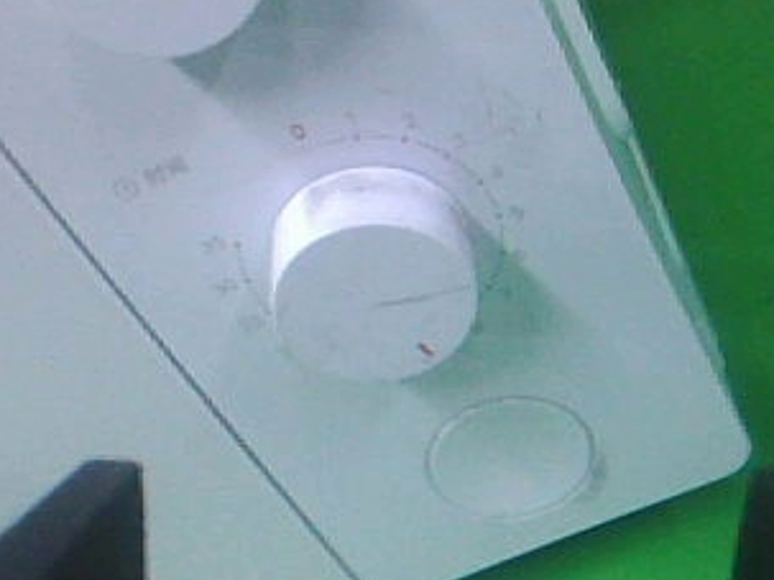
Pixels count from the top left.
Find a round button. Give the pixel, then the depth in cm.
(514, 450), 26.2 cm
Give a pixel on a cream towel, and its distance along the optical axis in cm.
Not in this picture
